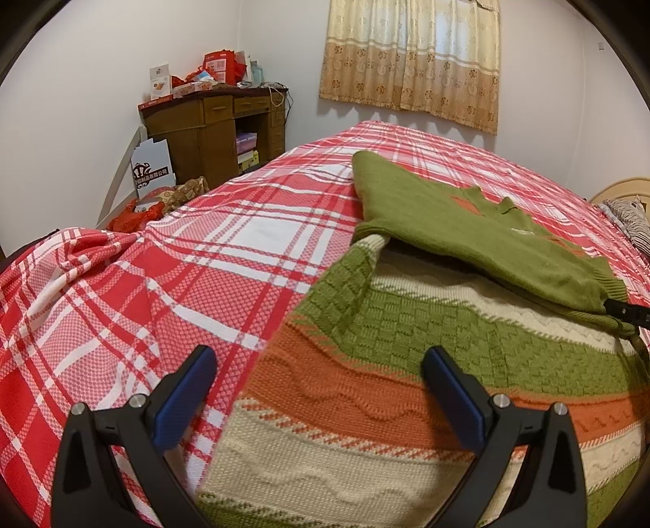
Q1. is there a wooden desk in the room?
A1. Yes, against the back wall.

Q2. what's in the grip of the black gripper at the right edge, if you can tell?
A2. It seems to be gripping or touching the end of a green sleeve on the knitwear.

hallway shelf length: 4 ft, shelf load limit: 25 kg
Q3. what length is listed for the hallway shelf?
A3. The hallway shelf is listed as 4 ft long.

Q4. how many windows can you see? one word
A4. One

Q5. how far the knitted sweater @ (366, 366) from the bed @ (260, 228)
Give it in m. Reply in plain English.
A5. 0.119 m

